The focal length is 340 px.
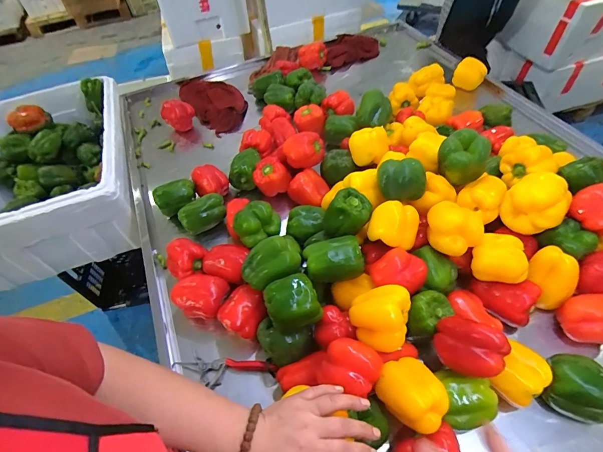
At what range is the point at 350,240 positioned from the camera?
57.9 cm

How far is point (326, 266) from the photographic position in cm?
55.5

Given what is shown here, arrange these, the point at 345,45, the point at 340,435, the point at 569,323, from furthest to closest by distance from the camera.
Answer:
the point at 345,45 > the point at 569,323 > the point at 340,435

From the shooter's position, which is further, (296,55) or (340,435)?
(296,55)

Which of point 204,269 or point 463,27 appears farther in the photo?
point 463,27

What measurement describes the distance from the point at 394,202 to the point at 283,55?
0.88 m

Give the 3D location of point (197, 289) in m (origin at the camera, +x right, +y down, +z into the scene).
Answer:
(-0.186, 0.114, 0.613)

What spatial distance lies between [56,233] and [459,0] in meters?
1.87

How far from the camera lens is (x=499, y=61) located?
199.2cm

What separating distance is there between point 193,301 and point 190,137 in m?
0.60

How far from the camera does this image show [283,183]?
780 millimetres

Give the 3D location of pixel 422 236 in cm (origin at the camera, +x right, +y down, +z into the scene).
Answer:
(22.2, 2.0, 62.6)

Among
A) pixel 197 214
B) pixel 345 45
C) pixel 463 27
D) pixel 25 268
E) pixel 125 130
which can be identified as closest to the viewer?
pixel 197 214

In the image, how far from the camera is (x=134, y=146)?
98.4 centimetres

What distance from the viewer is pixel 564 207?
57.2 cm

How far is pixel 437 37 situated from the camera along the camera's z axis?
1.79m

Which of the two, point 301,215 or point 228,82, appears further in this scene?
point 228,82

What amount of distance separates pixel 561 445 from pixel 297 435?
40.5 centimetres

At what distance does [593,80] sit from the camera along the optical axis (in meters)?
1.87

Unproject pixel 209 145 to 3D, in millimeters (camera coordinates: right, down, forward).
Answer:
(-259, -227, 965)

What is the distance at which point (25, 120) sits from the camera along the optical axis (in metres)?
1.02

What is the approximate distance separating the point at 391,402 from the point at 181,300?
39.1 cm

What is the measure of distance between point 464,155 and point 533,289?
0.841 ft
